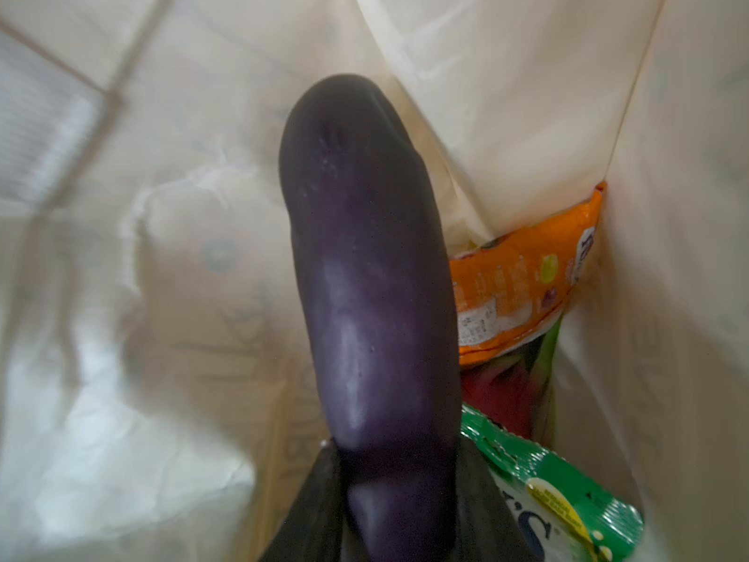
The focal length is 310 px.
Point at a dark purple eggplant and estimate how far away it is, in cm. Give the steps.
Pixel: (369, 290)
Edges: (308, 334), (455, 305)
Span in the image = sqrt((455 - 308)^2 + (334 - 305)^2) = 150 px
Actual span ≈ 4.1 cm
Distance = focal length * actual span / span in the image = 310 * 4.1 / 150 = 8.5 cm
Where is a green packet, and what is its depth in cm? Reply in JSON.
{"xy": [550, 497], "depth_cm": 14.8}
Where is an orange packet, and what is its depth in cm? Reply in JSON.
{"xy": [512, 285], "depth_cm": 17.4}
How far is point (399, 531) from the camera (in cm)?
7.8
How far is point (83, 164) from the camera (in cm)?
8.8
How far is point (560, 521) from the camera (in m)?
0.145
